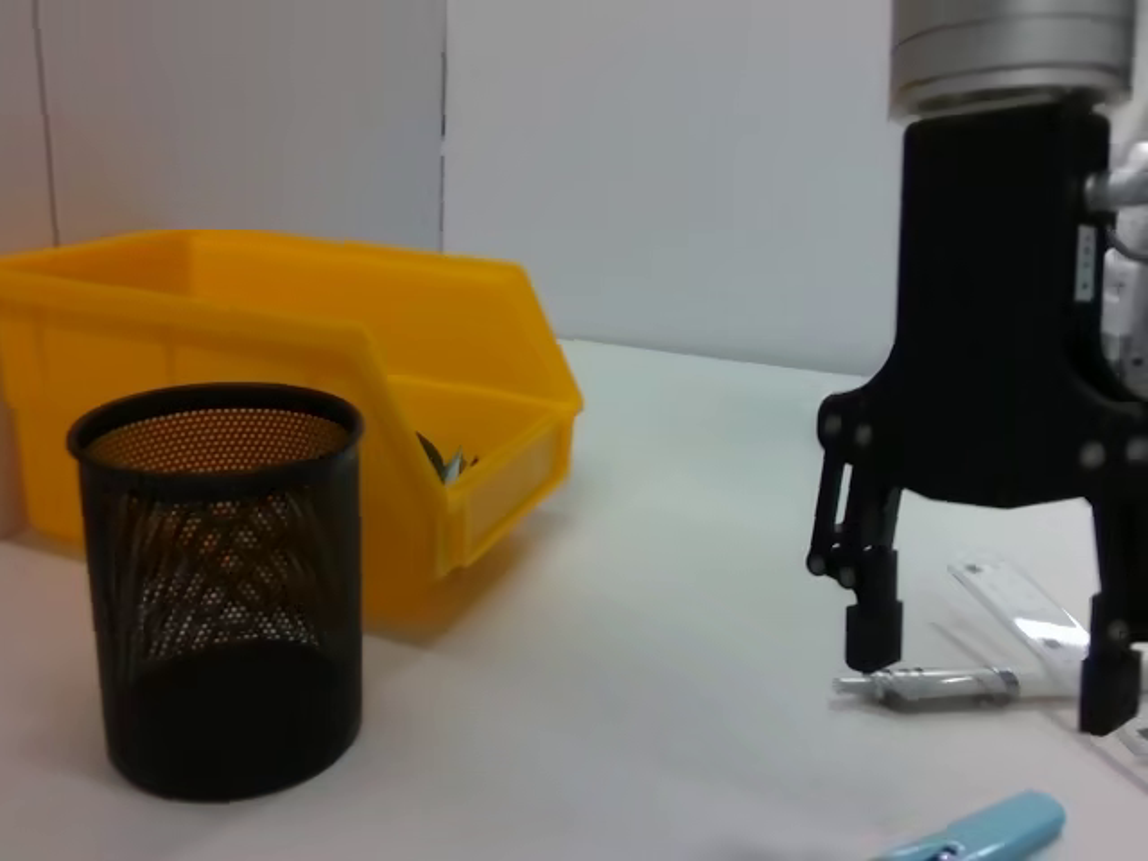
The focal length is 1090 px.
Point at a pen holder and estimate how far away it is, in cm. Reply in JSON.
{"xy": [221, 488], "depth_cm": 28.7}
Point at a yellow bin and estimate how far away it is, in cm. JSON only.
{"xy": [436, 341], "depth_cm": 51.0}
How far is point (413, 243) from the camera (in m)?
0.811
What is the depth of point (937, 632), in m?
0.437
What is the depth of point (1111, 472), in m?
0.241
